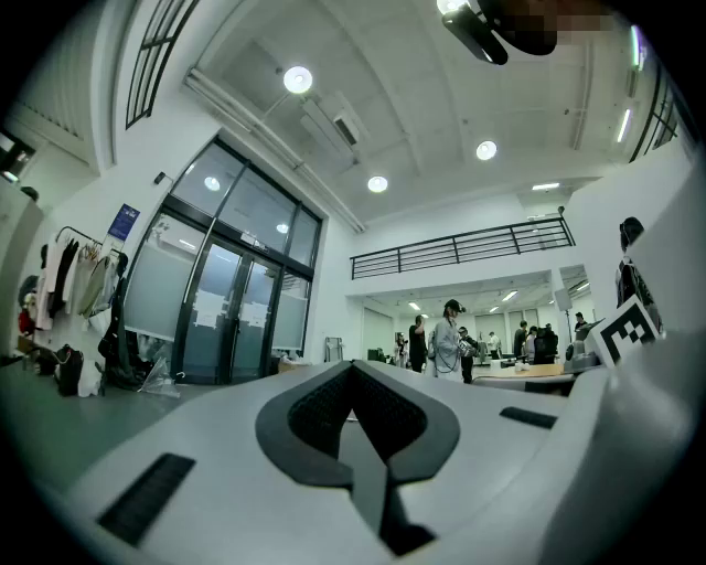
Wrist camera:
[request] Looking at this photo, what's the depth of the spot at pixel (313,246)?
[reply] about 4.97 metres
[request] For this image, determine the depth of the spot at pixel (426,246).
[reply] about 4.64 metres
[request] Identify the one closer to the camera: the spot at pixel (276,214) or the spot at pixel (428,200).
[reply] the spot at pixel (276,214)
